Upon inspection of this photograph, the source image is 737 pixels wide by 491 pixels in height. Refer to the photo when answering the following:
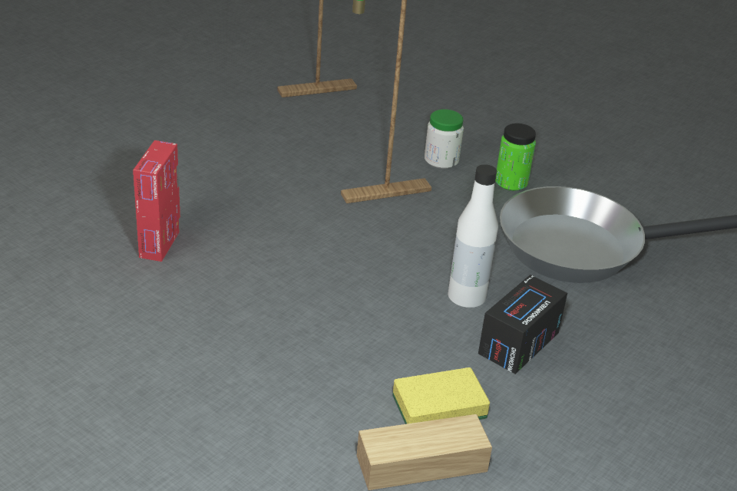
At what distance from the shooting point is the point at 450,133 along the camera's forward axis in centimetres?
194.6

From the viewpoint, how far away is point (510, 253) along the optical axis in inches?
70.49

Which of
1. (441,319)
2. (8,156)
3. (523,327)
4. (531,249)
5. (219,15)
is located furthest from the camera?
(219,15)

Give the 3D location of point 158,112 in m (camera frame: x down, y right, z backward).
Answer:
(-0.257, -0.406, -2.090)

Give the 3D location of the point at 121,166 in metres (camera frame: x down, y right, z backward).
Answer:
(-0.140, -0.439, -1.923)

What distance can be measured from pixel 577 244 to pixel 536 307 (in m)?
0.303

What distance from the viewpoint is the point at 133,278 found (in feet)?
5.472

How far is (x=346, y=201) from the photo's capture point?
187.2 cm

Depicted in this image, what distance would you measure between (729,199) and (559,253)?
0.401 meters

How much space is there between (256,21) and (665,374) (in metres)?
1.319

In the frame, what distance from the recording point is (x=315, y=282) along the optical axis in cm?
169.1

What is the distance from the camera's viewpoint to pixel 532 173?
6.563ft

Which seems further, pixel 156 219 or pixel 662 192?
pixel 662 192

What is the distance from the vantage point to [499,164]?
1933mm

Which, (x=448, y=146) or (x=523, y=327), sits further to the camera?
(x=448, y=146)

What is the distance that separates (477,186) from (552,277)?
10.34 inches

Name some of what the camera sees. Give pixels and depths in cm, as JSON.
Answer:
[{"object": "sponge", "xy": [440, 396], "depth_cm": 145.9}, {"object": "jar", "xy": [515, 156], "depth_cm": 190.0}]

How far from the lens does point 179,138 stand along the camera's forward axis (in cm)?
201.6
